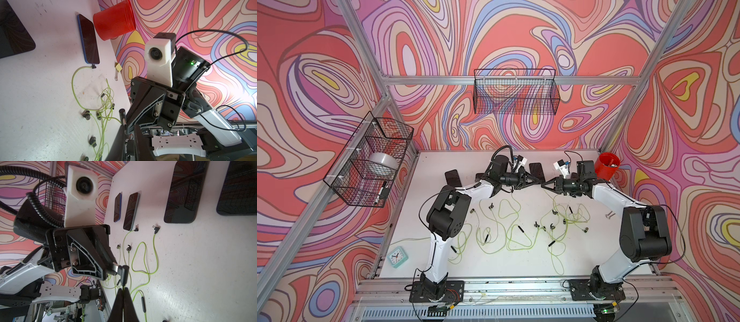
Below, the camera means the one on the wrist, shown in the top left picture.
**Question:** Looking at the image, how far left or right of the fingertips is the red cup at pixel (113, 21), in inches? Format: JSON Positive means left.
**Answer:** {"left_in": 2.3}

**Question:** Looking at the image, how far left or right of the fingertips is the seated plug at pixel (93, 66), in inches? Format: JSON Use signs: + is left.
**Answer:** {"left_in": 4.9}

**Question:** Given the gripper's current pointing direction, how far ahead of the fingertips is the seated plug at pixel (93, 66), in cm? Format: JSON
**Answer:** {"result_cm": 23.8}

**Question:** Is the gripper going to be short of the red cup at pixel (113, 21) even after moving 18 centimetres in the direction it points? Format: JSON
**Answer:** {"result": true}

